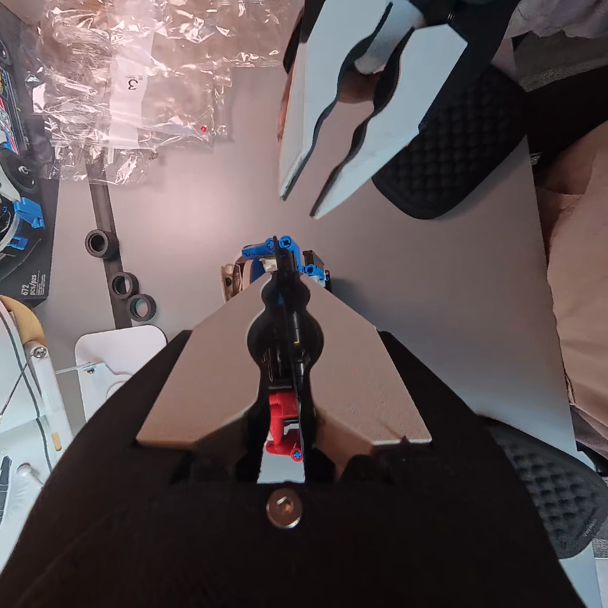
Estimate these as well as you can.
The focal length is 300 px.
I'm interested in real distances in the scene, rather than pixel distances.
Any idea how far the spot at pixel (506, 477) is from the spot at pixel (351, 34)?
Answer:
6.6 inches.
I'd like the distance from the camera to the spot at pixel (571, 24).
Answer:
11.0 inches.
Based on this photo, what's the distance between the spot at pixel (145, 383) and the spot at pixel (193, 26)?
Answer:
19.8 inches.
Can you tell if the spot at pixel (154, 150) is more than 40 inches away from the camera? (yes/no)
Answer:
No.
The spot at pixel (506, 477) and the spot at pixel (351, 34): which of them is farther from the lens?
Answer:
The spot at pixel (351, 34).
